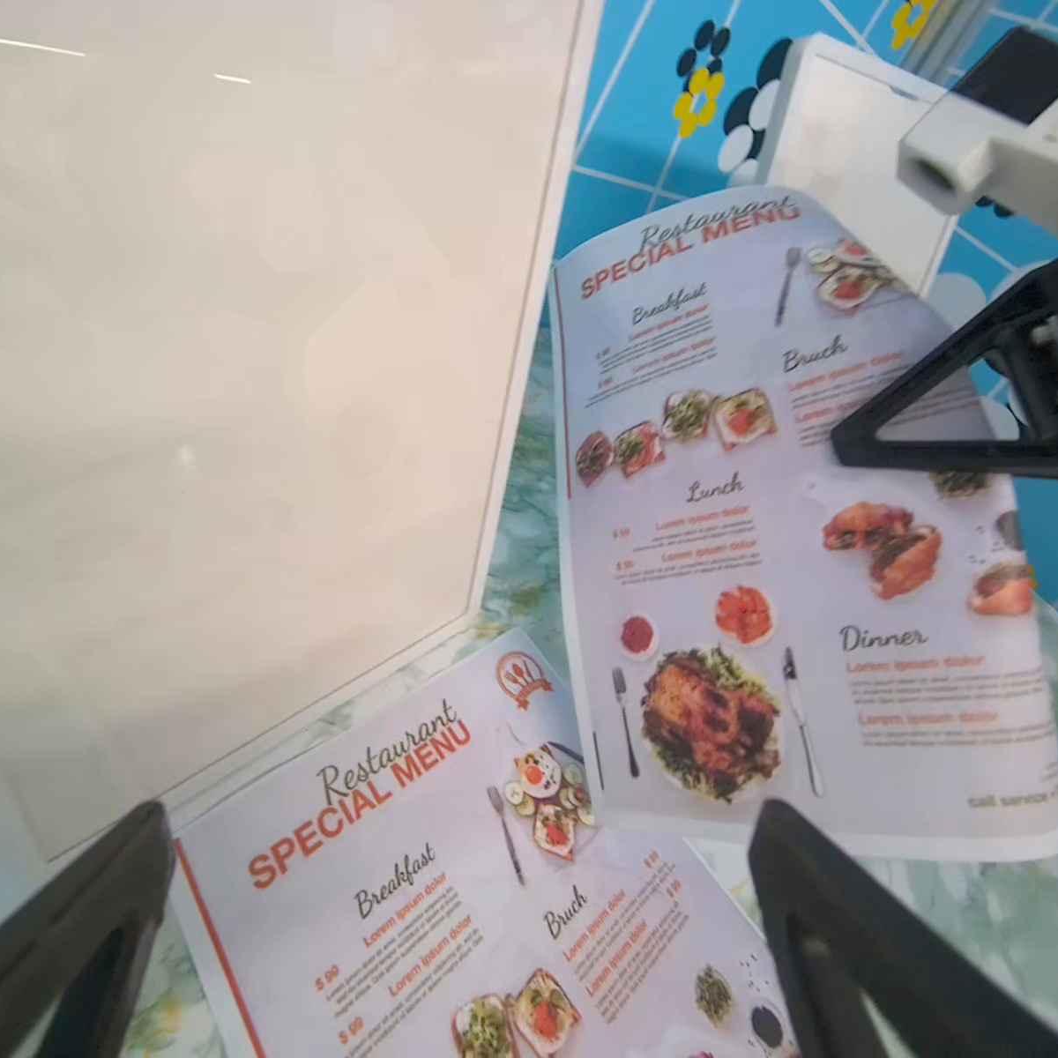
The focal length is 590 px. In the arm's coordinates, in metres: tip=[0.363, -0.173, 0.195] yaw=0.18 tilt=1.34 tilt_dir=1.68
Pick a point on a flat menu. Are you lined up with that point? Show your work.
Flat menu: at (447, 915)
Going straight down, the gripper lands at: (308, 1048)
Offset right in the image ≈ 0.050 m
Offset up in the image ≈ 0.042 m
Image right, in the arm's axes = (cos(yaw), sin(yaw)) = (cos(0.18), sin(0.18)) = (0.984, 0.179)
Image up, in the arm's axes = (-sin(yaw), cos(yaw)) = (-0.179, 0.984)
Move = offset right × image right + offset up × image up = 0.050 × (0.984, 0.179) + 0.042 × (-0.179, 0.984) = (0.042, 0.050) m
Goal = tip + move = (0.363, -0.173) + (0.042, 0.050) = (0.405, -0.123) m
Length of the move = √(0.042² + 0.050²) = 0.065 m
Lined up (within 0.02 m)? 0.065 ≥ 0.02, so no
